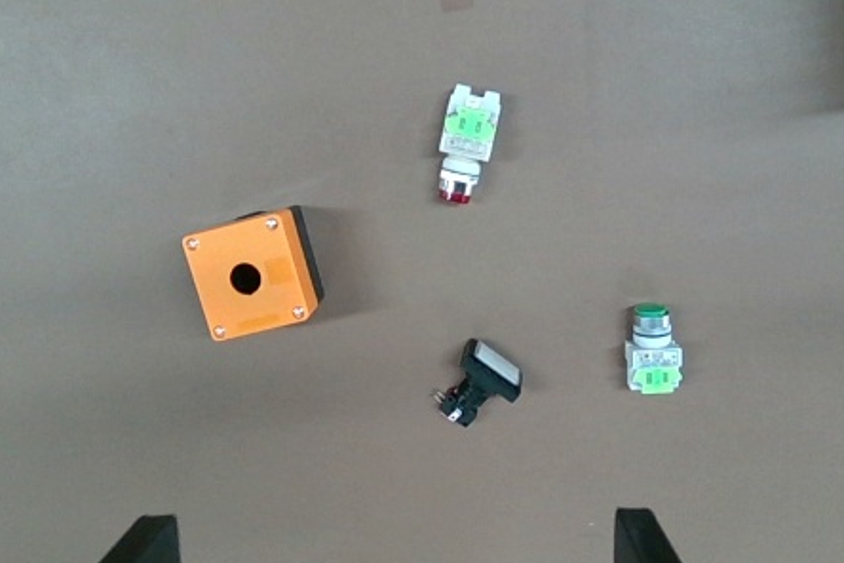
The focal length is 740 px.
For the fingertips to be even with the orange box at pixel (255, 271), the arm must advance 36 centimetres.
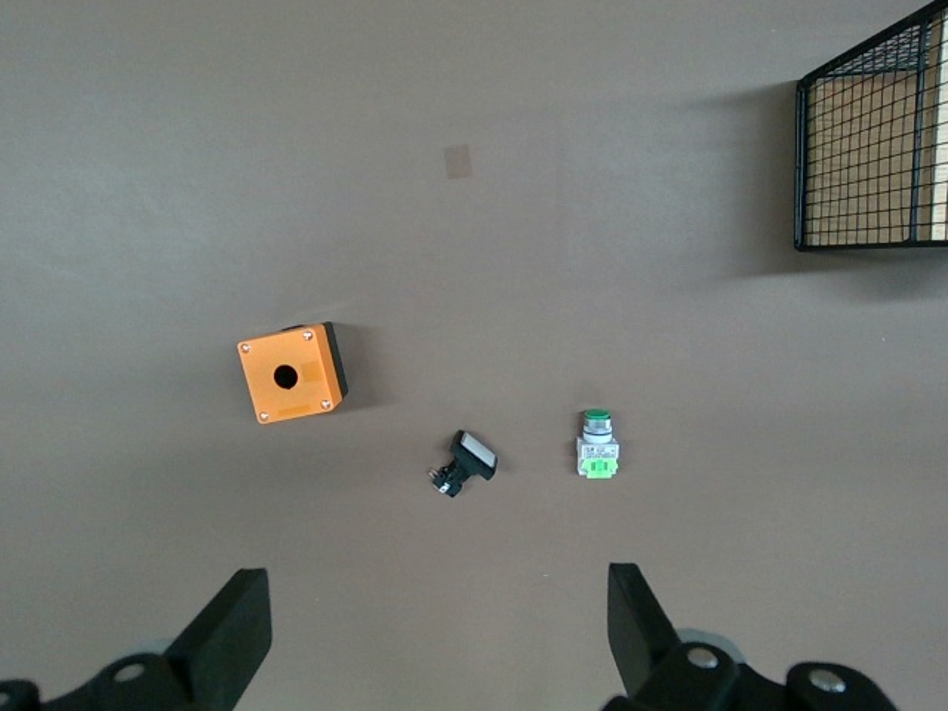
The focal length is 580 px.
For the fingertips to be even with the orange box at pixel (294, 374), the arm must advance 36 centimetres.
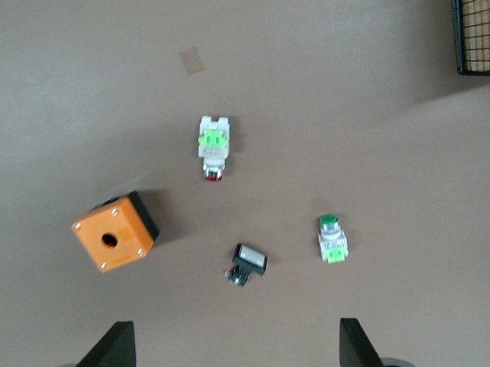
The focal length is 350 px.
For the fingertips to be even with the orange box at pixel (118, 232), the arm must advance 28 centimetres.
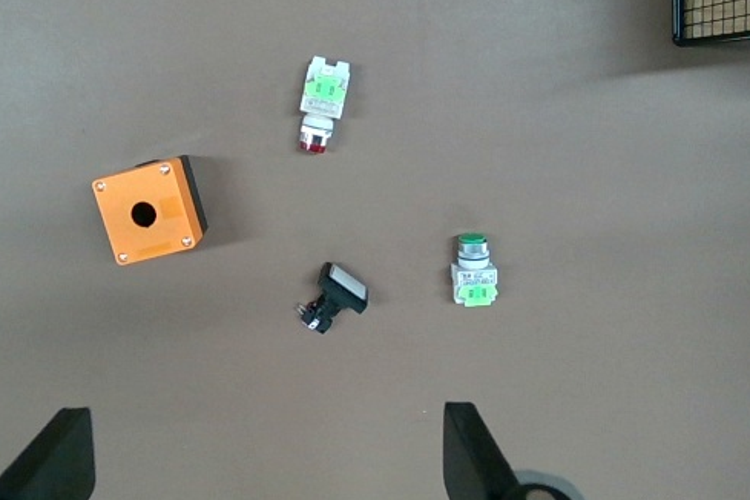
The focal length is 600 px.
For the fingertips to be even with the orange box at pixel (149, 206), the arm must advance 35 centimetres.
